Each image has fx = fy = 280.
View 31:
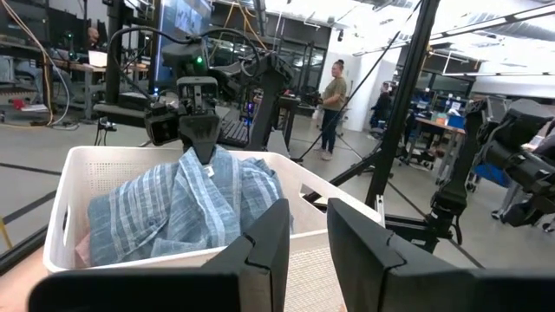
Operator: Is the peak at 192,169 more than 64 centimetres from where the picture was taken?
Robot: no
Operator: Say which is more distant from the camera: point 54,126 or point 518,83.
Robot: point 518,83
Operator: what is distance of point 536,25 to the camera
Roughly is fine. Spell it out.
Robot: four hundred twenty-four centimetres
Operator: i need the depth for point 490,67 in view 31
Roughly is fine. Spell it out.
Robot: five hundred fifty-five centimetres
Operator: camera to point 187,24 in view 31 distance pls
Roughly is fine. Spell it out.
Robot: one hundred twenty-two centimetres
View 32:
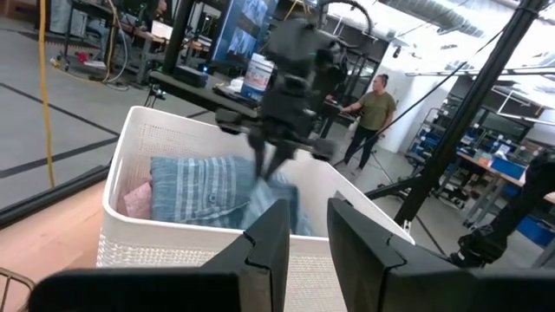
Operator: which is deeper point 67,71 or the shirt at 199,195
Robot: point 67,71
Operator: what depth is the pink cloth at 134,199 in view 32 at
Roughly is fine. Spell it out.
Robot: thirty-six centimetres
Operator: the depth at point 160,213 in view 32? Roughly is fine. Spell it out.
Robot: thirty-six centimetres
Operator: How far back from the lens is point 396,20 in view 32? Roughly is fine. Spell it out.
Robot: five hundred forty centimetres
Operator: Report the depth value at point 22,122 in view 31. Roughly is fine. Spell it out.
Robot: three hundred eighty-two centimetres
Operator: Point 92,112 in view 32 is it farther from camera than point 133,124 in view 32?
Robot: yes
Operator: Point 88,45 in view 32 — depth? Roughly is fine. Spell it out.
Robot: four hundred eighty centimetres
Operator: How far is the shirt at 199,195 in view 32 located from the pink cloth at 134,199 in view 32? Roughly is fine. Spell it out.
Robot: nine centimetres
